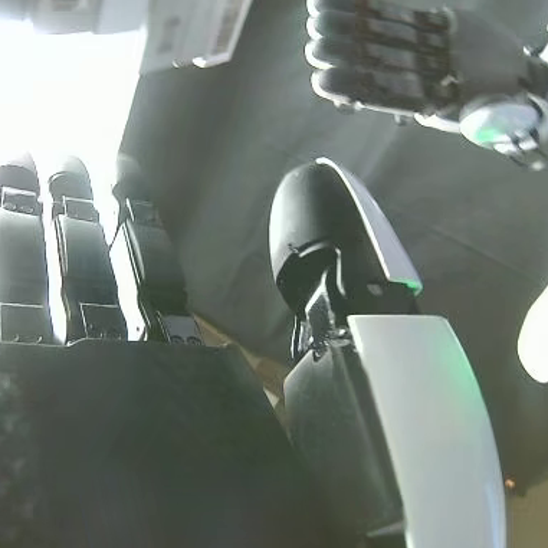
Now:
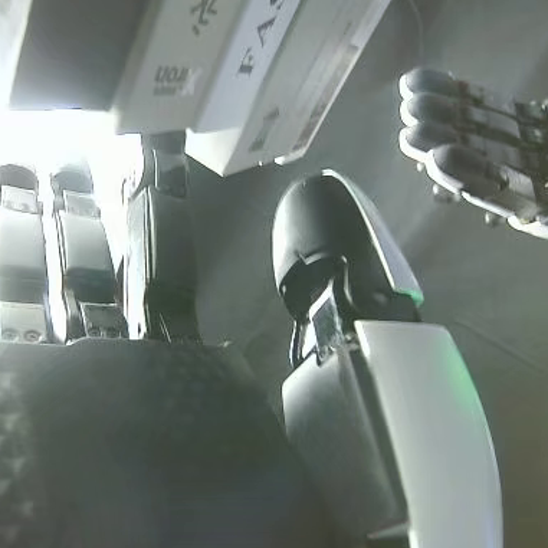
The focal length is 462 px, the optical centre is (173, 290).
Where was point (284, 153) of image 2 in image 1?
[201, 56]
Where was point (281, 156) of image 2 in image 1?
[198, 58]
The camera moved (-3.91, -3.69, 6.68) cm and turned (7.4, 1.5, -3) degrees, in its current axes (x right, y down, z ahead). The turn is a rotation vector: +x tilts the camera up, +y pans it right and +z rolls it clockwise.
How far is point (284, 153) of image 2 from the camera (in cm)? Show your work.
In image 1: (201, 56)
Lens distortion: small
Corrected for the turn = (201, 56) rotated by (-7.4, -1.5, 3) degrees = (198, 128)
Disparity in x = 198 - 284 = -86 px
Pixels from centre = 198 - 173 = 25 px
Depth = (focal length * move right - pixels from centre * move ahead) / disparity = (462 * (-3.91) - 25 * 6.68) / (-86) = (-1806.42 - 167) / (-86) = -1973.42 / (-86) = 22.9 cm
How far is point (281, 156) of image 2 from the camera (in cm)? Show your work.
In image 1: (198, 58)
Lens distortion: small
Corrected for the turn = (198, 58) rotated by (-7.4, -1.5, 3) degrees = (195, 130)
Disparity in x = 195 - 281 = -86 px
Pixels from centre = 195 - 173 = 22 px
Depth = (focal length * move right - pixels from centre * move ahead) / disparity = (462 * (-3.91) - 22 * 6.68) / (-86) = (-1806.42 - 146.96) / (-86) = -1953.38 / (-86) = 22.7 cm
